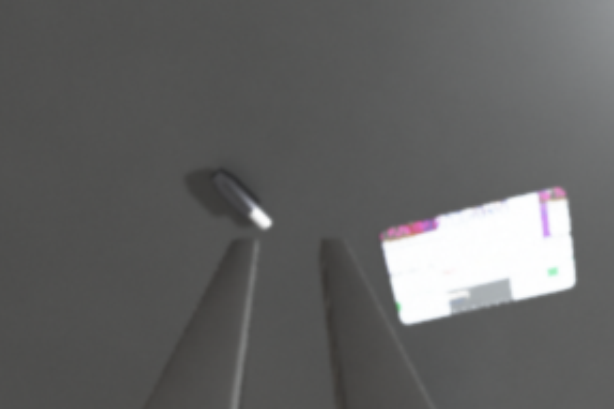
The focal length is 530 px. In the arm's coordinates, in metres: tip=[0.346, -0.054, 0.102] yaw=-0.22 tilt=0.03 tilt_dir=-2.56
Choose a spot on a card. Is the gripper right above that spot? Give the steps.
Card: pixel (480, 255)
Where the gripper would land: (293, 121)
Gap right in the image: about 0.091 m
Gap up in the image: about -0.067 m
Image right, in the arm's axes = (cos(yaw), sin(yaw)) = (cos(-0.22), sin(-0.22)) = (0.976, -0.218)
Image up, in the arm's axes = (-sin(yaw), cos(yaw)) = (0.218, 0.976)
Move = gap right * image right + gap up * image up = 0.091 * (0.976, -0.218) + (-0.067) * (0.218, 0.976) = (0.074, -0.085) m
New position = tip + move = (0.346, -0.054) + (0.074, -0.085) = (0.420, -0.139) m
Distance to move = sqrt(0.074^2 + (-0.085)^2) = 0.113 m
Lined up (within 0.02 m)? 0.113 >= 0.02, so no
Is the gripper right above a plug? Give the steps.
Plug: pixel (238, 198)
Where the gripper would land: (293, 121)
Gap right in the image: about -0.025 m
Gap up in the image: about -0.032 m
Image right, in the arm's axes = (cos(yaw), sin(yaw)) = (cos(-0.22), sin(-0.22)) = (0.976, -0.218)
Image up, in the arm's axes = (-sin(yaw), cos(yaw)) = (0.218, 0.976)
Move = gap right * image right + gap up * image up = -0.025 * (0.976, -0.218) + (-0.032) * (0.218, 0.976) = (-0.031, -0.026) m
New position = tip + move = (0.346, -0.054) + (-0.031, -0.026) = (0.315, -0.080) m
Distance to move = sqrt((-0.031)^2 + (-0.026)^2) = 0.040 m
Lined up (within 0.02 m)? 0.040 >= 0.02, so no
